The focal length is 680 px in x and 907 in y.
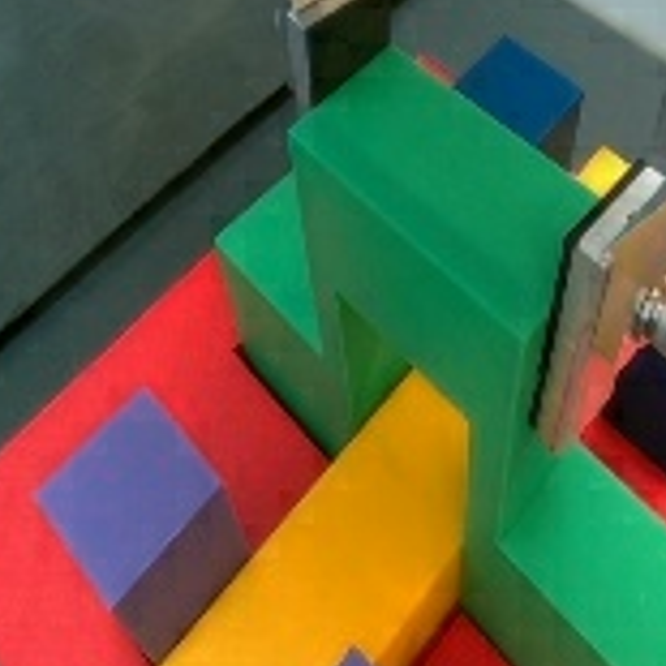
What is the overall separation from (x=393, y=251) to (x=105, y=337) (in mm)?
215

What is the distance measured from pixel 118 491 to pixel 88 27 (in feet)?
0.760

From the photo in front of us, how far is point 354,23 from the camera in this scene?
0.146 meters

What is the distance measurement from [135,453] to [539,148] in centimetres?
12.4

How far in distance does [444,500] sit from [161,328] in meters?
0.119

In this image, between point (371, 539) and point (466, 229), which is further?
point (371, 539)

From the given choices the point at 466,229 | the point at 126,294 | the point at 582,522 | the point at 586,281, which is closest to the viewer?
the point at 586,281

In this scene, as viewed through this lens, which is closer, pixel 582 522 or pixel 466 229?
pixel 466 229

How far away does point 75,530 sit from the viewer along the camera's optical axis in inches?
5.75

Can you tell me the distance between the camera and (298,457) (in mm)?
211

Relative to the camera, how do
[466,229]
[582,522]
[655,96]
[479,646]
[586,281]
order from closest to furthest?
1. [586,281]
2. [466,229]
3. [582,522]
4. [479,646]
5. [655,96]

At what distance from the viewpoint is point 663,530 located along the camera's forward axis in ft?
0.488

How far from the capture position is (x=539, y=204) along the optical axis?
0.414 feet

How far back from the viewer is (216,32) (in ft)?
1.174

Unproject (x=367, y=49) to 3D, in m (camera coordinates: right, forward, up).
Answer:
(0.008, 0.151, 0.046)

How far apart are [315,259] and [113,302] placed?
0.188m

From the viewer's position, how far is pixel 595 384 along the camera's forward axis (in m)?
0.117

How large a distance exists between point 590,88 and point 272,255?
0.770 ft

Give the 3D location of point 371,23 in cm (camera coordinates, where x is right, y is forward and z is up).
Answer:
(0.9, 14.9, 4.9)

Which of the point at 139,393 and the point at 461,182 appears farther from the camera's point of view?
the point at 139,393

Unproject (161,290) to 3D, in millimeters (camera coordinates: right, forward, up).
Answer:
(-78, 324, 14)

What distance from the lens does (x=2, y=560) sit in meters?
0.206

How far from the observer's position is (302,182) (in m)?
0.149
